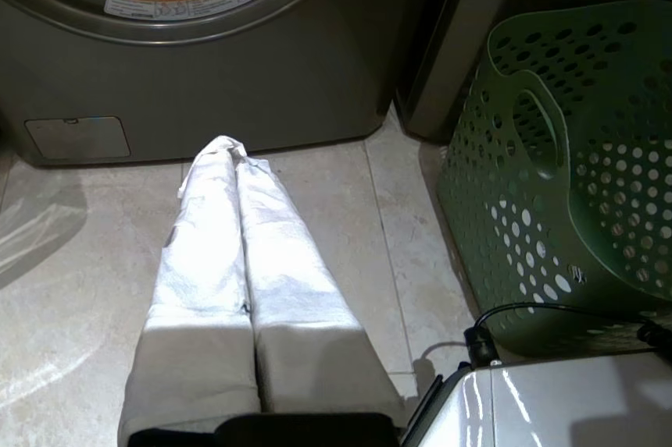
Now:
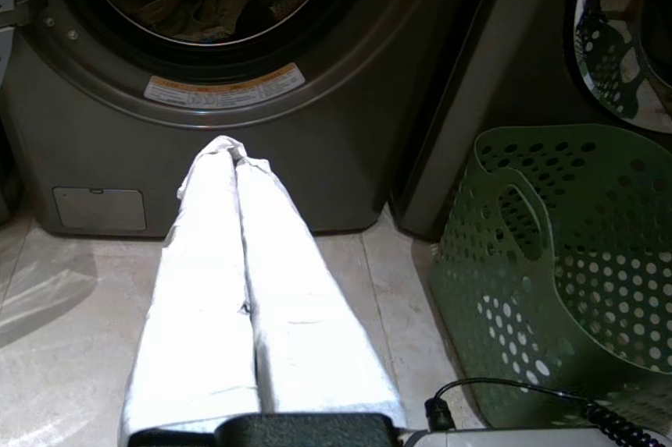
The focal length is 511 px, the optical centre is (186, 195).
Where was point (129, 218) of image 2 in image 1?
[111, 145]
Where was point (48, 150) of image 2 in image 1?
[10, 82]
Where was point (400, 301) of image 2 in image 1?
[405, 212]
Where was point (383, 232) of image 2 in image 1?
[388, 136]
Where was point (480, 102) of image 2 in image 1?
out of view
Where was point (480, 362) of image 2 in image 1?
[487, 279]
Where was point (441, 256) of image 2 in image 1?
[449, 164]
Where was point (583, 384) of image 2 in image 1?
[594, 309]
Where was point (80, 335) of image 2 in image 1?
[72, 272]
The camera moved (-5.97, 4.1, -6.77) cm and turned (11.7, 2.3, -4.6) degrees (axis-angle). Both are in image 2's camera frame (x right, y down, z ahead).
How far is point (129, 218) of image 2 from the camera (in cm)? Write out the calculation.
Same point in image 1: (111, 145)
Lens distortion: small
With the camera's turn undone = (111, 145) rotated by (-11.7, -2.3, 4.6) degrees = (90, 243)
Disparity in x = 90 - 129 = -39 px
Pixels from centre = 90 - 186 = -96 px
Depth = (focal length * move right - pixels from centre * move ahead) / disparity = (511 * (-5.97) - (-96) * (-6.77)) / (-39) = (-3050.67 - 649.92) / (-39) = -3700.59 / (-39) = 94.9 cm
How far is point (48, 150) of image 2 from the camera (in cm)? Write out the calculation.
Same point in image 1: (10, 82)
Lens distortion: small
With the camera's turn undone = (10, 82) rotated by (-11.7, -2.3, 4.6) degrees = (-3, 173)
Disparity in x = -3 - 48 = -51 px
Pixels from centre = -3 - 186 = -189 px
Depth = (focal length * move right - pixels from centre * move ahead) / disparity = (511 * (-5.97) - (-189) * (-6.77)) / (-51) = (-3050.67 - 1279.53) / (-51) = -4330.2 / (-51) = 84.9 cm
